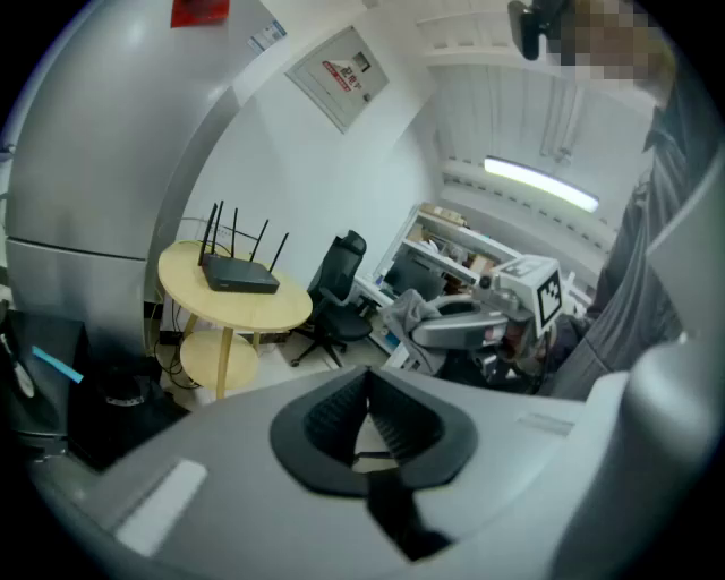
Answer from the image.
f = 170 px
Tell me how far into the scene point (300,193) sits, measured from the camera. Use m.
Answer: 0.843
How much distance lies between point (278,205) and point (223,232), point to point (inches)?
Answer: 12.1
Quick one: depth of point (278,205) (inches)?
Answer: 31.4
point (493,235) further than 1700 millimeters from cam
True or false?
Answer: True
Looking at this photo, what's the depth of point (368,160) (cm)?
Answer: 100.1
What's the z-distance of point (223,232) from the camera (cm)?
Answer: 66.2
